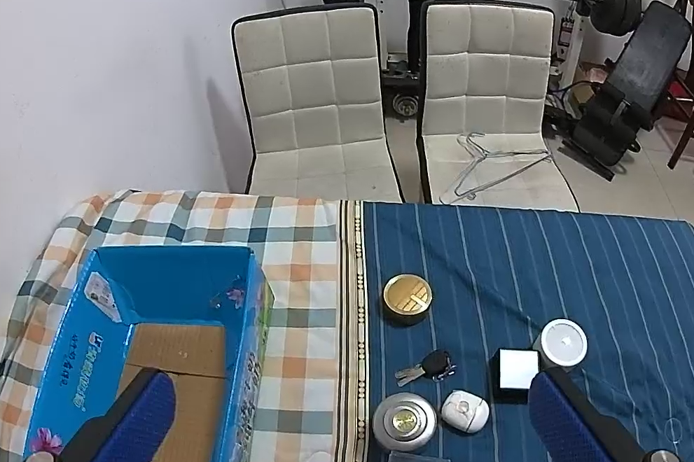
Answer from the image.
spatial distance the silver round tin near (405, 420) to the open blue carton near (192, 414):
26.1 cm.
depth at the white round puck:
48.7 cm.
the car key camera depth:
51.0 cm.
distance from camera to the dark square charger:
48.3 cm.
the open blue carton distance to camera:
48.2 cm.
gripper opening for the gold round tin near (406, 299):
6.7 cm.
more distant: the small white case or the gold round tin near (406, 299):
The gold round tin.
